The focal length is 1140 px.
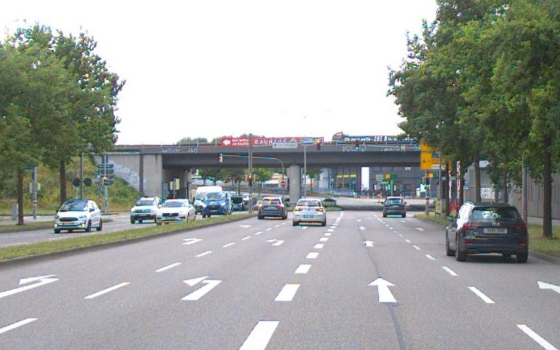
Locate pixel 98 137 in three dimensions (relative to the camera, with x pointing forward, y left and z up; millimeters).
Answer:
(76393, 11867, 2305)

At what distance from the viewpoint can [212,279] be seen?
21.0m

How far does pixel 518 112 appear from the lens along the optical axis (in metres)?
37.3

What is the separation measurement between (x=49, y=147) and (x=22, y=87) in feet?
48.9

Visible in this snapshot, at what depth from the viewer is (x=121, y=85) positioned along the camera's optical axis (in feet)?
260

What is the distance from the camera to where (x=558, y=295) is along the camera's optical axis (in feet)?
59.3

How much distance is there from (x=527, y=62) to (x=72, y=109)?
146 ft

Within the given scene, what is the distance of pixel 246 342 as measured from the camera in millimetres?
11966

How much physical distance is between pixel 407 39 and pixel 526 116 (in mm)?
32693

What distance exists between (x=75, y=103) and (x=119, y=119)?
10.2 ft

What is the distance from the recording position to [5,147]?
62905 millimetres

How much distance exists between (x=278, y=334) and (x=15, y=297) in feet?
18.7

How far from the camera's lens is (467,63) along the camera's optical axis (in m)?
37.4

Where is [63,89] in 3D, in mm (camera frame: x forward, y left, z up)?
(68324, 12602, 4760)

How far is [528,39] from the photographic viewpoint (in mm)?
28142

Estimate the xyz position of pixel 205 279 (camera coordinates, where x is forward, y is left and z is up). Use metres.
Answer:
(20.97, 1.36, -1.82)

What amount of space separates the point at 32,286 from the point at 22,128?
149 ft

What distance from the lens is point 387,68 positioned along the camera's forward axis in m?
59.0
